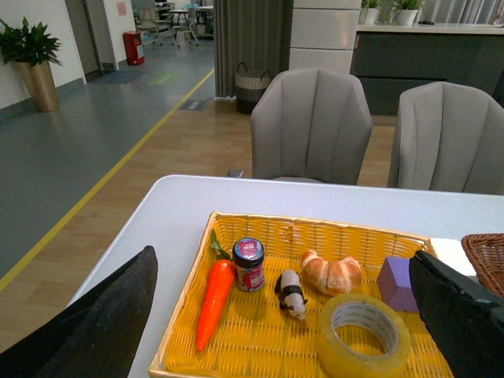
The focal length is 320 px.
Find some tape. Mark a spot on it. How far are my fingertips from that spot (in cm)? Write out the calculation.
Where the fingertips would meet: at (279, 259), depth: about 10.2 cm
Tape: at (359, 310), depth: about 43.0 cm
Ahead = object depth - fingertip depth = 43.0 - 10.2 = 32.8 cm
Right of the fingertips: about 14.0 cm
Down from the fingertips: about 14.0 cm
Total distance = sqrt(ahead^2 + right^2 + down^2) = sqrt(32.8^2 + 14.0^2 + 14.0^2) = 38.3 cm
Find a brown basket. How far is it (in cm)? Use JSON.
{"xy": [483, 248], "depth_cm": 53.3}
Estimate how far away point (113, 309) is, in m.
0.074
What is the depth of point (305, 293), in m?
0.497
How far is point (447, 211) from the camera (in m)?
0.722
